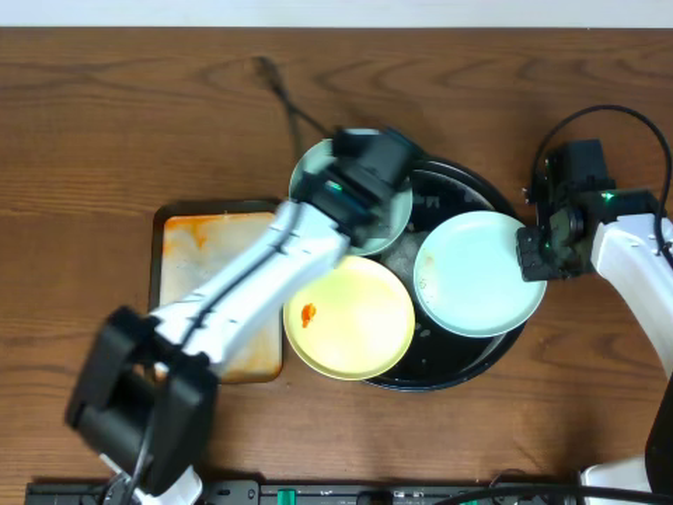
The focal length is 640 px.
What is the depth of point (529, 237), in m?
0.79
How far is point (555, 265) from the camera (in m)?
0.76
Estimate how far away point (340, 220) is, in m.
0.56
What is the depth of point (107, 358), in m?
0.45
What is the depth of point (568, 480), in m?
0.72
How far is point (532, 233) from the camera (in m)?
0.79
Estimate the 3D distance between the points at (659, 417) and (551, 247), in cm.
29.2
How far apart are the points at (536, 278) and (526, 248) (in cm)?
3.8
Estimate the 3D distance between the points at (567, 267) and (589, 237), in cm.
14.9
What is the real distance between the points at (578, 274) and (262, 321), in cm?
44.6
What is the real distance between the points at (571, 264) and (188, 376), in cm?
48.2
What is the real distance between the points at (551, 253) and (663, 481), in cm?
31.6
